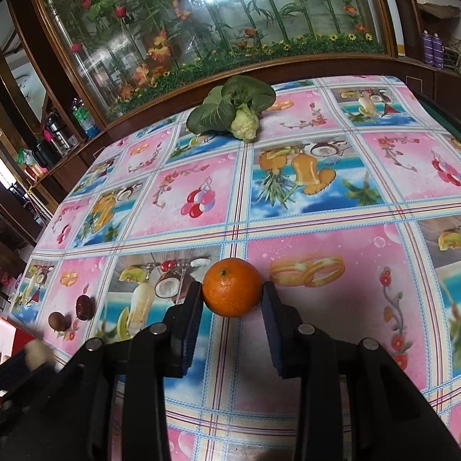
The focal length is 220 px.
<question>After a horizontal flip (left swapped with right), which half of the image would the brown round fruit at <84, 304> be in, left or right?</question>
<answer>Right</answer>
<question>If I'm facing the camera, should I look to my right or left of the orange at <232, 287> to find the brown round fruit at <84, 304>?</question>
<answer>Right</answer>
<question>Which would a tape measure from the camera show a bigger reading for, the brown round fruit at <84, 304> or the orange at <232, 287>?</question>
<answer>The brown round fruit</answer>
